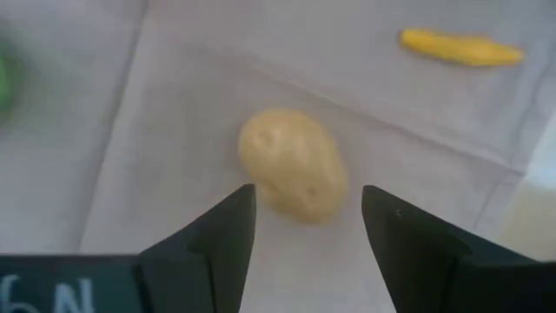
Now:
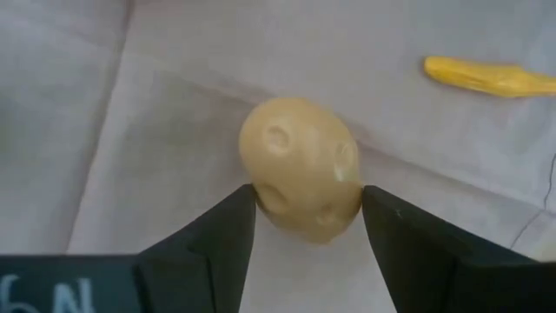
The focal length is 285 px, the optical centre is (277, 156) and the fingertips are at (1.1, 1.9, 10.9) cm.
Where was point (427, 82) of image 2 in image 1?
[405, 52]
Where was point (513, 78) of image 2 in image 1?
[479, 48]
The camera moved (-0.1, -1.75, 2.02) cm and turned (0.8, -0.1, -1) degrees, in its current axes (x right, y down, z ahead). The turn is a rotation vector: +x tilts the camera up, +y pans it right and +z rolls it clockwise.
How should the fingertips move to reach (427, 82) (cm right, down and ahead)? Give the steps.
Match in image 1: (405, 52)
Lens distortion: small
With the camera's turn undone = (405, 52) rotated by (-0.8, 0.1, 1) degrees = (407, 59)
Disparity in y = 59 - 82 = -23 px
Pixels from centre = 59 - 156 = -97 px
Depth = (focal length × move down - pixels from centre × move ahead) / disparity = (285 × (-1.75) - (-97) × 2.02) / (-23) = (-498.75 - (-195.94)) / (-23) = -302.81 / (-23) = 13.2 cm
Right of the camera = (x - centre x) × depth / focal length = (427 - 277) × 13.2 / 285 = 6.9 cm
Down from the camera = (y - centre y) × depth / focal length = (82 - 156) × 13.2 / 285 = -3.4 cm
From the fingertips = (right, down, depth) - fingertips = (6.9, -3.4, 13.2) - (1.1, 1.9, 10.9) = (5.8, -5.3, 2.3) cm
Between the fingers? no
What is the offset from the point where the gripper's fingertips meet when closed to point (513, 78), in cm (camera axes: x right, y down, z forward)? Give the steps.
Match in image 1: (479, 48)
Lens distortion: small
With the camera's turn undone = (479, 48) rotated by (-0.8, 0.1, 1) degrees = (481, 56)
Disparity in x = 481 - 513 = -32 px
Pixels from centre = 481 - 277 = 204 px
Depth = (focal length × move right - pixels from centre × move ahead) / disparity = (285 × (-0.1) - 204 × 2.02) / (-32) = (-28.5 - 412.08) / (-32) = -440.58 / (-32) = 13.8 cm
Right of the camera ≈ 11.6 cm
Down from the camera ≈ -3.8 cm
From the fingertips = (right, down, depth) - fingertips = (11.6, -3.8, 13.8) - (1.1, 1.9, 10.9) = (10.5, -5.7, 2.9) cm
Between the fingers? no
